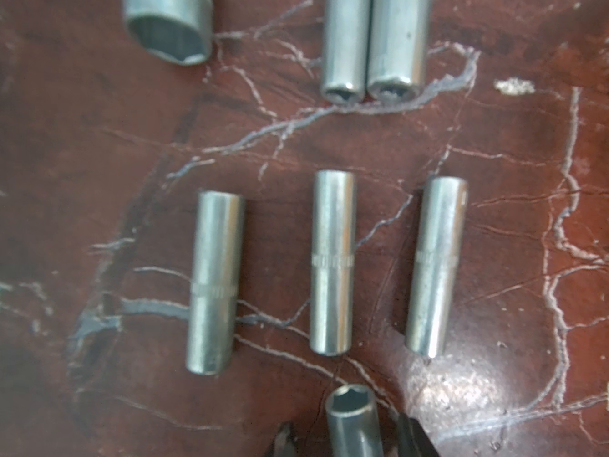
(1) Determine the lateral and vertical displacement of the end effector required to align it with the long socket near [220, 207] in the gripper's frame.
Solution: 3.2 cm to the left, 6.4 cm up.
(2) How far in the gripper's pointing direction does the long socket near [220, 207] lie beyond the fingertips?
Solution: 1.2 cm.
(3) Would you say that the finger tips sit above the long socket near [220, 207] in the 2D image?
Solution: No.
